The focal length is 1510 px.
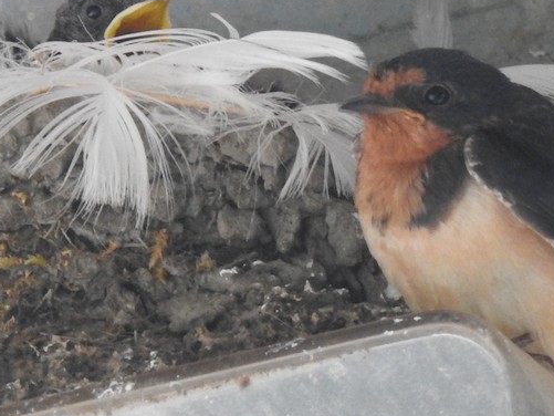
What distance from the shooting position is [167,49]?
252cm

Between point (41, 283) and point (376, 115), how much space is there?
59 cm

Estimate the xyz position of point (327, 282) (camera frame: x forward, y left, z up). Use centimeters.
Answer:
(248, -8, -12)

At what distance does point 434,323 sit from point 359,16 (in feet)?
4.42

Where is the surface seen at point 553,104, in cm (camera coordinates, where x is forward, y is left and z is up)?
(248, -45, 17)

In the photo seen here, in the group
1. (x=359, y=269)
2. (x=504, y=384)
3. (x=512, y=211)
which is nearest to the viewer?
(x=504, y=384)

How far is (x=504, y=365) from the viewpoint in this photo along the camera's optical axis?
147cm

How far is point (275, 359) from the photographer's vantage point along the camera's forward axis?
151cm

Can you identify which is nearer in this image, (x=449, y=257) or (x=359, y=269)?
(x=449, y=257)

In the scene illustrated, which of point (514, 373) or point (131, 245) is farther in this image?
point (131, 245)

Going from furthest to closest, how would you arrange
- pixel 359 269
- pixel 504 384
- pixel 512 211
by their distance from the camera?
1. pixel 359 269
2. pixel 512 211
3. pixel 504 384

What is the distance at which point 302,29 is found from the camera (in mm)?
2764

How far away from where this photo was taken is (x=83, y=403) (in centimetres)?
157

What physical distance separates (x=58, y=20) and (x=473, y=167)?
3.52ft

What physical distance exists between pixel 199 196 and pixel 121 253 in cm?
19

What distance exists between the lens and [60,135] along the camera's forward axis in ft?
7.94

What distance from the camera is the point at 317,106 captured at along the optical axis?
8.63 feet

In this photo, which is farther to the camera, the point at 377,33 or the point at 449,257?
the point at 377,33

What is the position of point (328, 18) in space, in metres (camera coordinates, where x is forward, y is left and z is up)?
(2.77, -0.10, 0.35)

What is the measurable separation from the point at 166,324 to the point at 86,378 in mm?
247

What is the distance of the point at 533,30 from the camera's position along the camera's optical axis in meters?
2.68

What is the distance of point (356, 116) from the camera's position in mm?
2588

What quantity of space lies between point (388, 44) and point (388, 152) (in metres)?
0.46
